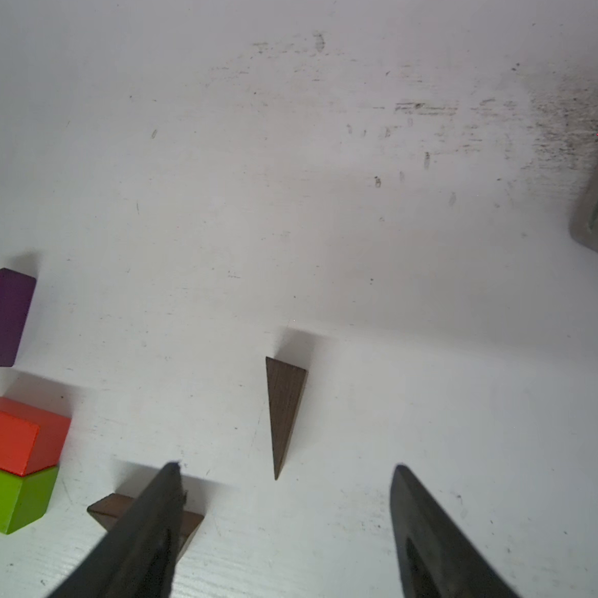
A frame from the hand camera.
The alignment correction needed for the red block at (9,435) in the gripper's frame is 0.17 metres left and 0.09 metres down.
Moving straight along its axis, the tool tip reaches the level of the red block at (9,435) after 0.09 metres.
